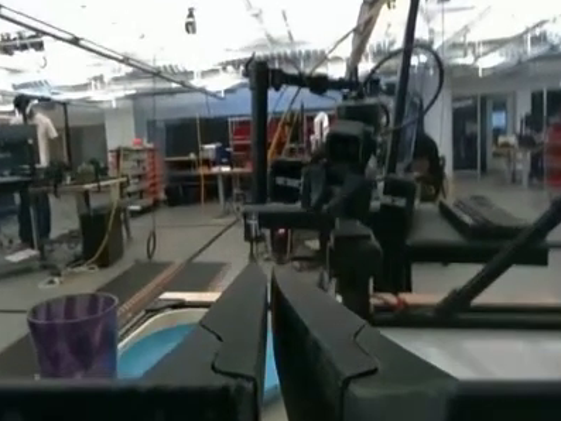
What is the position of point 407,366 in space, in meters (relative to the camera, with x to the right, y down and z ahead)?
(0.017, 0.021, 0.063)

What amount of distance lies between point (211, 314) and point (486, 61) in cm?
544.4

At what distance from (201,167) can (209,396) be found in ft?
17.857

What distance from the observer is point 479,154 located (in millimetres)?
4907

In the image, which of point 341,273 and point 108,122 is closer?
point 341,273

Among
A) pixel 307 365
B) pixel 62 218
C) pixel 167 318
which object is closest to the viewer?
pixel 307 365

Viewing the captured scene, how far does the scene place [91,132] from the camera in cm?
513.9

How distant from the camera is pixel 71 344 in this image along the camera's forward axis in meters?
0.415

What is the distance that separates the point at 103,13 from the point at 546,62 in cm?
464.9

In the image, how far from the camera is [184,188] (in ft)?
17.836

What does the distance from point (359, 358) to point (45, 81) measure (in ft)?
19.309

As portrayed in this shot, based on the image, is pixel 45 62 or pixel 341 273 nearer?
pixel 341 273

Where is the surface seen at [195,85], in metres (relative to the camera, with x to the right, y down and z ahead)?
(-0.991, -1.450, 5.211)

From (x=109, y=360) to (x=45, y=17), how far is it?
553.7 centimetres

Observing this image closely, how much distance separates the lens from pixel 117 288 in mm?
3277

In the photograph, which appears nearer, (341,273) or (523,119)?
(341,273)

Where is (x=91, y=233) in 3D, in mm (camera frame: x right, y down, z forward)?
(-1735, 215, 4016)

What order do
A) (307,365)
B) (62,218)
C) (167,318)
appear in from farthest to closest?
(62,218) > (167,318) > (307,365)

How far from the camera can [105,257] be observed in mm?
3941

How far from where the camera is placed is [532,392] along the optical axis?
0.038 meters

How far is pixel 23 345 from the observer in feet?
8.136

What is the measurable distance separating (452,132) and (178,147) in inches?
118.64

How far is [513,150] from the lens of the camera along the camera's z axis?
4.773m
